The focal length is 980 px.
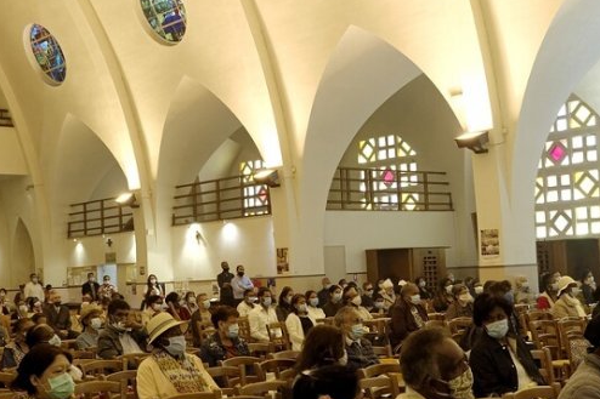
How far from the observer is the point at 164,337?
5.95 metres

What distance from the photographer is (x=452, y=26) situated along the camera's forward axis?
641 inches

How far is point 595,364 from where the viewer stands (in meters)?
3.73

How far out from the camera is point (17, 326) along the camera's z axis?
41.2 ft

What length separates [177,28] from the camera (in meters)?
20.6

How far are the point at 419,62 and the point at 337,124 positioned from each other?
3185 mm

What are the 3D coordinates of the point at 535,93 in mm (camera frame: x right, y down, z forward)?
(3871, -1734, 16153)

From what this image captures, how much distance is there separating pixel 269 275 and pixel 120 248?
508 cm

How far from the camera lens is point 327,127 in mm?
19623

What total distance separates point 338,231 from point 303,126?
119 inches

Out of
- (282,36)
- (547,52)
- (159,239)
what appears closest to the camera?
(547,52)

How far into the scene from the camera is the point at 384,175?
82.1 ft

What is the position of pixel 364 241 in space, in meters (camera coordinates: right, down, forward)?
(1.46, 0.96, 21.95)

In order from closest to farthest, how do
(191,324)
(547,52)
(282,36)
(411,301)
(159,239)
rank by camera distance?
(411,301), (191,324), (547,52), (282,36), (159,239)

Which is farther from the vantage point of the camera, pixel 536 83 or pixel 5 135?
pixel 5 135

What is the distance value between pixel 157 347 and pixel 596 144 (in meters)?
18.9

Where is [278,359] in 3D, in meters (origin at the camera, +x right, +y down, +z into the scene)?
(-0.16, 1.22, 7.43)

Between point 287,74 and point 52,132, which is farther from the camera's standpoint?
point 52,132

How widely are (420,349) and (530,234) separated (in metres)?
14.3

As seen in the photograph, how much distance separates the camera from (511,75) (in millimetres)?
16034

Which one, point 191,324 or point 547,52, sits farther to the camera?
point 547,52

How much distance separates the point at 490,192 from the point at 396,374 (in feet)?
35.5

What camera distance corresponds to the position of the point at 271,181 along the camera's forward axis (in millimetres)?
19690
